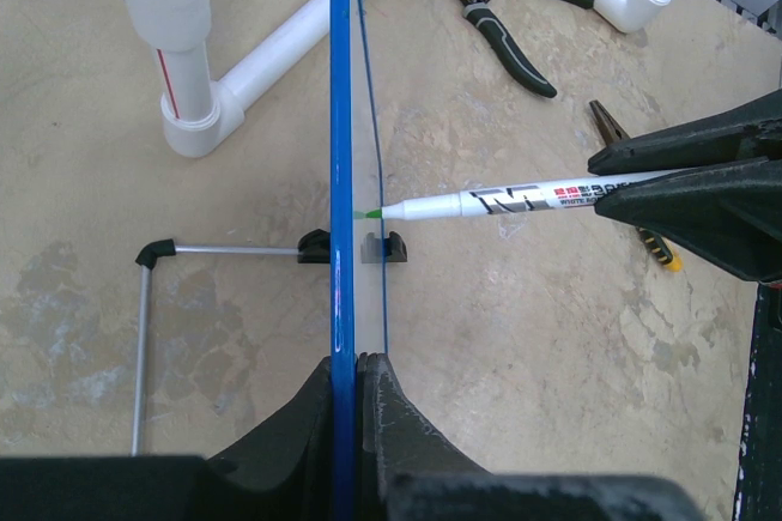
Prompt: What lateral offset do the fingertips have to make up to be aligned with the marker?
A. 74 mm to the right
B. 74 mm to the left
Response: A

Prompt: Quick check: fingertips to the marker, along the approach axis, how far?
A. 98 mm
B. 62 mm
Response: B

